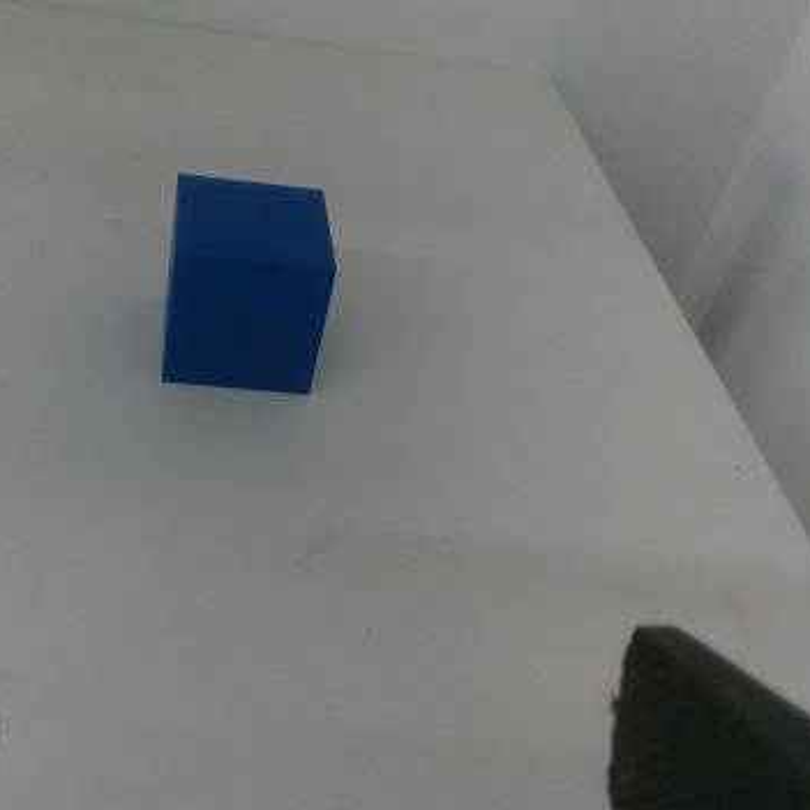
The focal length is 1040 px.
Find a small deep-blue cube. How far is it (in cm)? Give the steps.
Pixel: (248, 285)
Edges: (242, 389), (260, 182)
Size in the image = sqrt((260 - 242)^2 + (389 - 182)^2) = 208 px
True size ≈ 7.0 cm
Depth = focal length * true size / size in the image = 1040 * 7.0 / 208 = 35.0 cm
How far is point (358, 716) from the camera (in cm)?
25.8
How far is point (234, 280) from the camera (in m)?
0.330
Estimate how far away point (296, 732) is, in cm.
25.2
